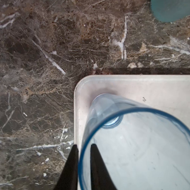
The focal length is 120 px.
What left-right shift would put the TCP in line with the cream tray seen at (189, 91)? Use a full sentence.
The off-center distance of the cream tray seen at (189, 91) from the gripper centerline is 0.193 m right.
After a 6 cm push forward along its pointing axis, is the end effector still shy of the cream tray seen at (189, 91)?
yes
